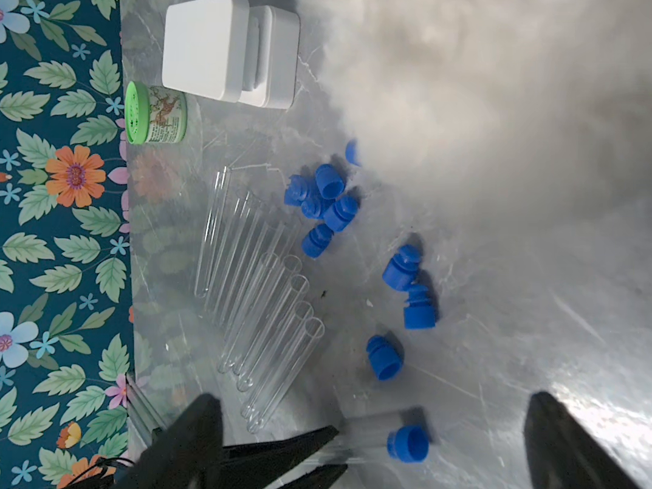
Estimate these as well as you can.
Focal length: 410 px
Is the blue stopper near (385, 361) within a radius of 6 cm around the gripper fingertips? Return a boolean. False
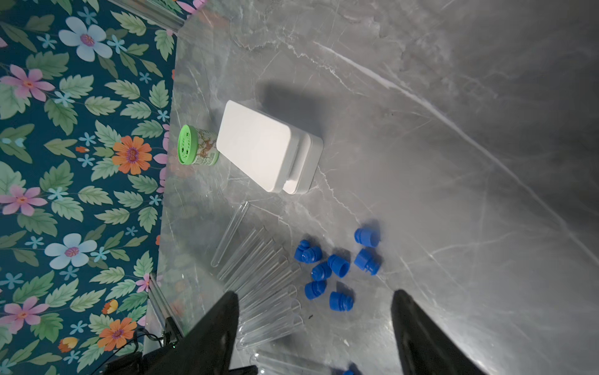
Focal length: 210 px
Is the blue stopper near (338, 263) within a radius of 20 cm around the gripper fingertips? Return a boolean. True
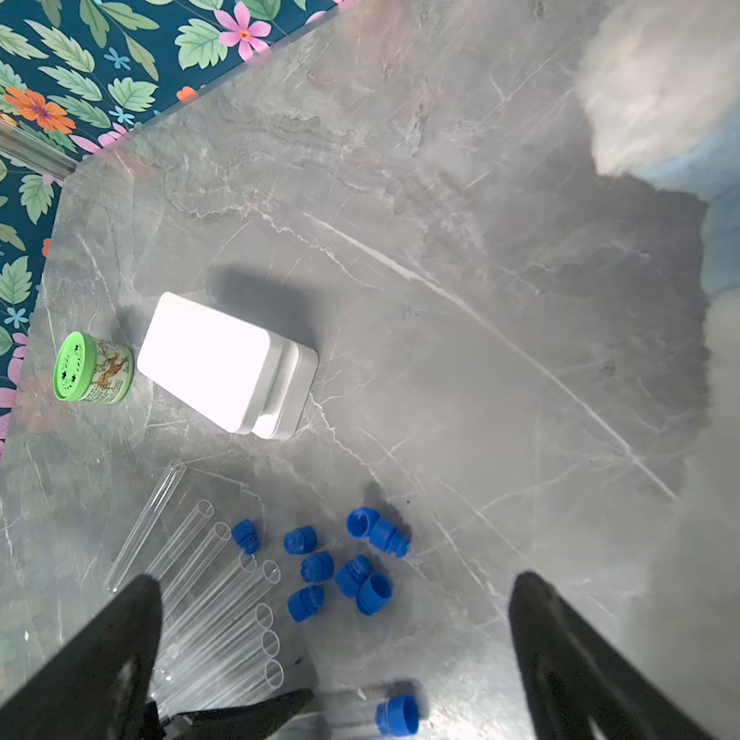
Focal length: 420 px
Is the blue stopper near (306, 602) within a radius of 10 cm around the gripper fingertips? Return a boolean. False
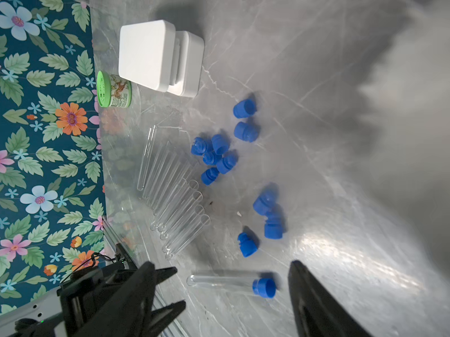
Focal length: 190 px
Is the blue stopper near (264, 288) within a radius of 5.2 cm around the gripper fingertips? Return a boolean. False
